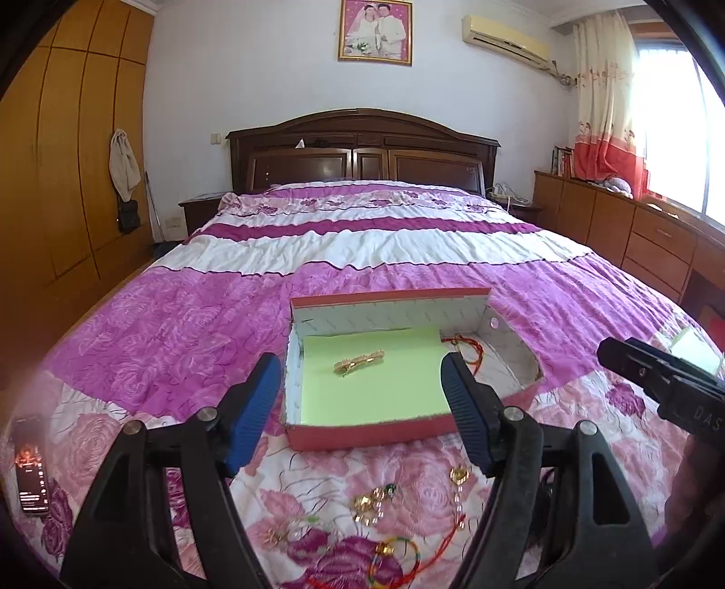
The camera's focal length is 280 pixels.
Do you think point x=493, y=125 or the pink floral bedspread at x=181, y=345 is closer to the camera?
the pink floral bedspread at x=181, y=345
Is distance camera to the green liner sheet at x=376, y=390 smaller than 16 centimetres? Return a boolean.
false
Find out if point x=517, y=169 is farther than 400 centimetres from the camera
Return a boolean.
false
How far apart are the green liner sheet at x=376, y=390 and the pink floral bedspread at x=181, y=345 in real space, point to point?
28.1 centimetres
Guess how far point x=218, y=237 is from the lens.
82.7 centimetres
